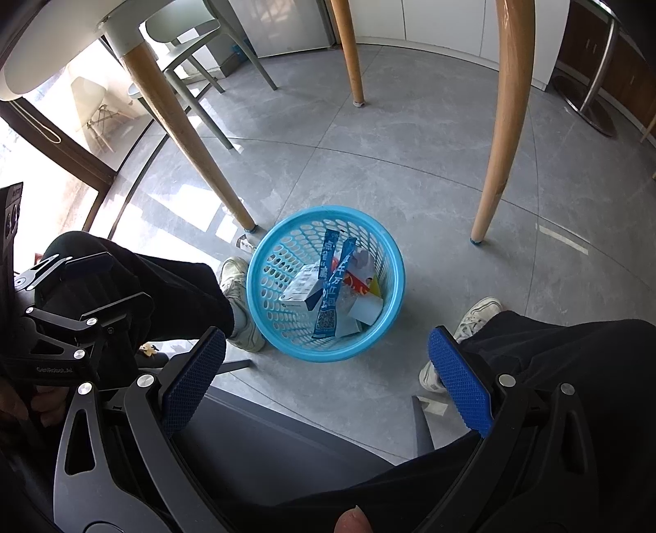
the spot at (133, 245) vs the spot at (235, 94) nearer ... The spot at (133, 245).
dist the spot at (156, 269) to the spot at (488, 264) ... 759 millimeters.
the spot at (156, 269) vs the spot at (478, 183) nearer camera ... The spot at (156, 269).
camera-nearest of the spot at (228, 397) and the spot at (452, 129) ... The spot at (228, 397).
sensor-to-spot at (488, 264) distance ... 574 millimeters.
